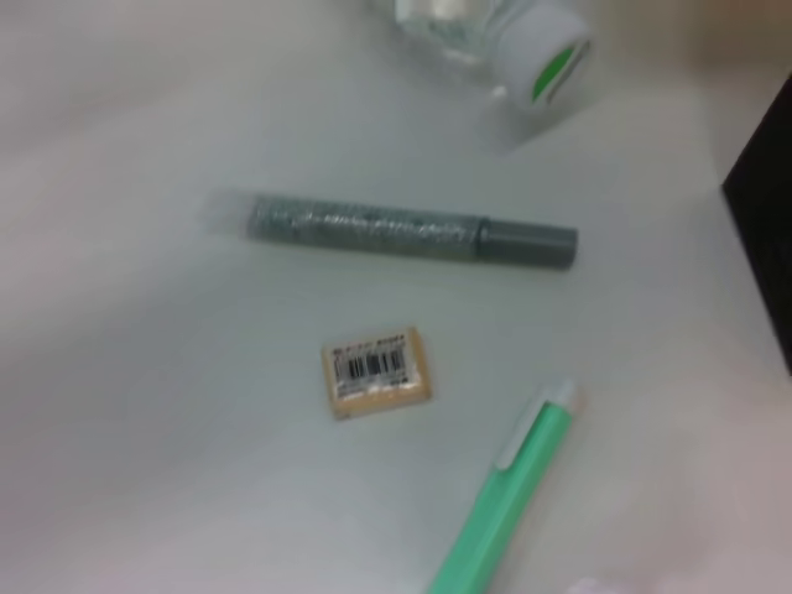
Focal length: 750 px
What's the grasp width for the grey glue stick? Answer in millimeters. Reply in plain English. The grey glue stick is approximately 16 mm in width.
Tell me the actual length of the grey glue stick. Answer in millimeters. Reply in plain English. The physical length of the grey glue stick comes to roughly 120 mm.
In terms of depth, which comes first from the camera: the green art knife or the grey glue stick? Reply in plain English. Of the two, the green art knife and the grey glue stick, the one nearest the camera is the green art knife.
